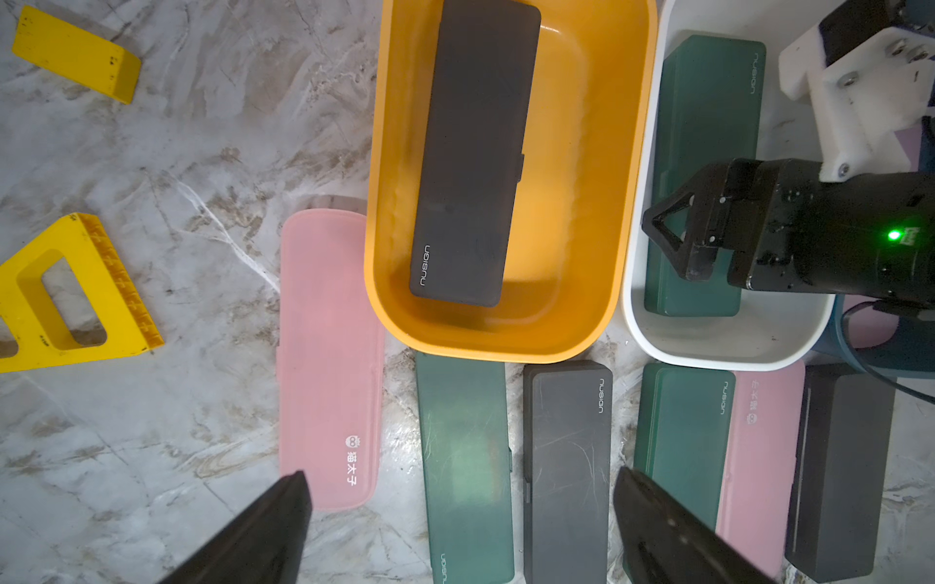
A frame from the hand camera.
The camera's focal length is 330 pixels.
Would turning the camera right swing it away from or toward the yellow box at pixel (73, 55)?
Answer: Away from.
To keep the part of the yellow box at pixel (73, 55) in view, which half of the photo should you cover, the right or left?
Answer: Right.
